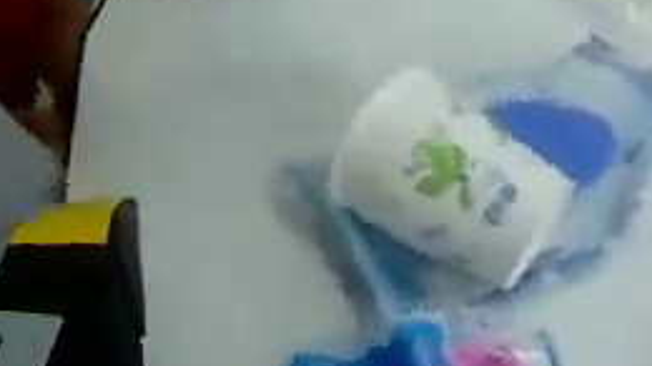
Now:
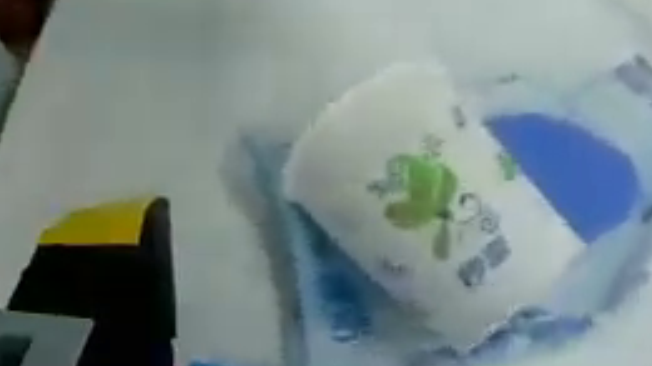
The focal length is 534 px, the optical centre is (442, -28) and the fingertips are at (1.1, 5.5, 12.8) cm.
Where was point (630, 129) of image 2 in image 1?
[597, 94]
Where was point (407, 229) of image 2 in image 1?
[436, 196]
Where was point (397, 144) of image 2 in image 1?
[413, 134]
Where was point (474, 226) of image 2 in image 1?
[487, 181]
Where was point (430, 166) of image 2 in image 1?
[442, 145]
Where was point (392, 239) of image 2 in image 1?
[426, 208]
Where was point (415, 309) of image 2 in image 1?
[455, 260]
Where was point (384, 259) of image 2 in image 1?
[423, 228]
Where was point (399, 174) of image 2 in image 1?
[421, 156]
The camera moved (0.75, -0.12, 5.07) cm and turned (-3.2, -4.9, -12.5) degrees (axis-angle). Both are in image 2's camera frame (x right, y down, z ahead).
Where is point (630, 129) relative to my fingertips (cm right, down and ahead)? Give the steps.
Match in image 1: (597, 94)
Lens distortion: too large to triangulate
Depth: about 24.1 cm
Right of the camera: about 9.2 cm
Down from the camera: about 7.7 cm
From the fingertips = (right, down, depth) - fingertips = (9.2, 7.7, 24.1) - (1.1, 5.5, 12.8) = (8.1, 2.2, 11.3) cm
Between the fingers? no
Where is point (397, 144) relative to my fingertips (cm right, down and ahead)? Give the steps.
Match in image 1: (413, 134)
Lens distortion: small
Corrected for the turn = (413, 134) rotated by (3.2, 4.9, 12.5) degrees = (428, 97)
Parallax in y = 97 - 144 = -47 px
Pixels from centre = 97 - (-28) = 125 px
Depth = (focal length * move down - pixels from centre * move ahead) / parallax = (534 * (-0.12) - 125 * 5.07) / (-47) = (-64.08 - 633.75) / (-47) = -697.83 / (-47) = 14.8 cm
Right of the camera: about -1.3 cm
Down from the camera: about 5.0 cm
From the fingertips = (right, down, depth) - fingertips = (-1.3, 5.0, 14.8) - (1.1, 5.5, 12.8) = (-2.4, -0.5, 2.0) cm
Between the fingers? no
